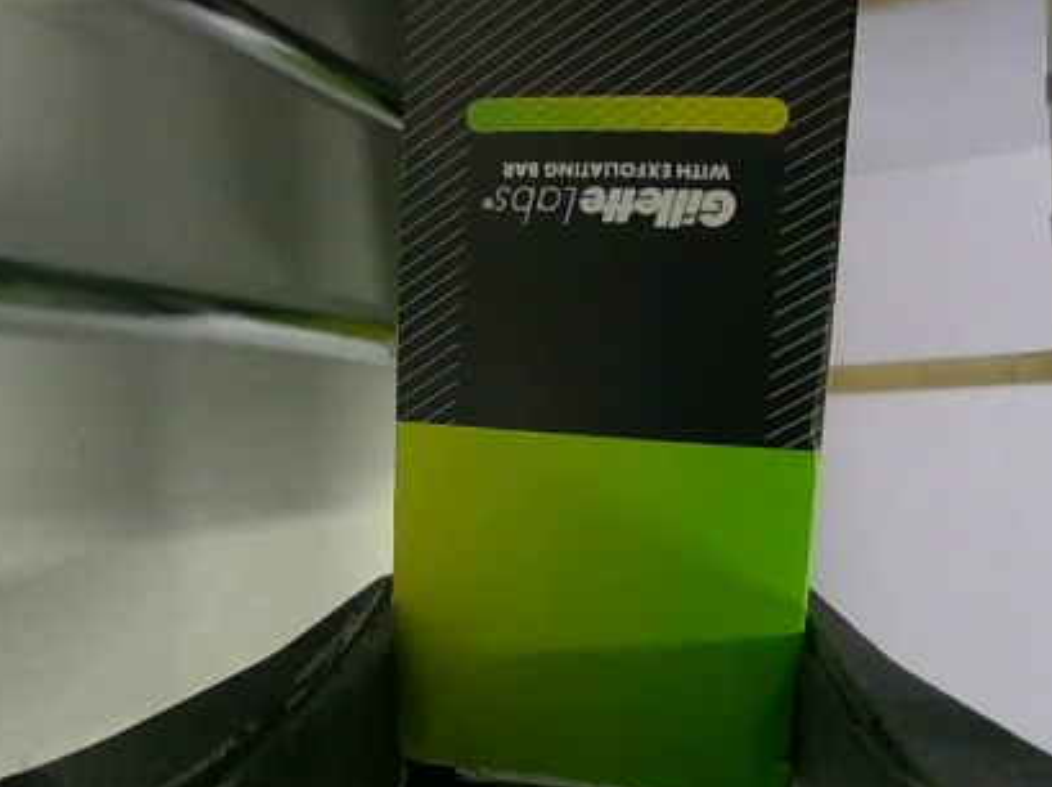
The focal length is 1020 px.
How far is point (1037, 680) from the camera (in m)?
0.75
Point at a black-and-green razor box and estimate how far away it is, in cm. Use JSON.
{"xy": [631, 24], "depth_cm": 11.5}
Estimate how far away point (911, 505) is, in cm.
77.8
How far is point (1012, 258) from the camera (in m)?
0.74
